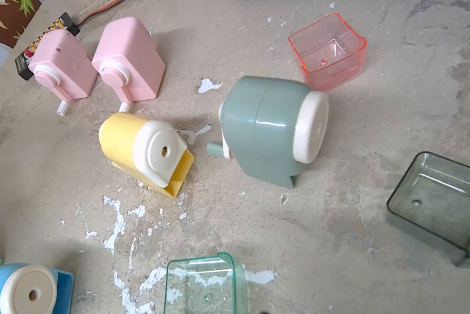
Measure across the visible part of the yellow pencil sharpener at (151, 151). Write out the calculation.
Actual size: about 9.7 cm
Endpoints: (104, 122), (187, 173)
Apparent size = sqrt((187 - 104)^2 + (173 - 122)^2) = 97 px
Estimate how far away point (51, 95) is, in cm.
50.9
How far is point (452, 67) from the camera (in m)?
0.24
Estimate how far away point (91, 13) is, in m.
0.56
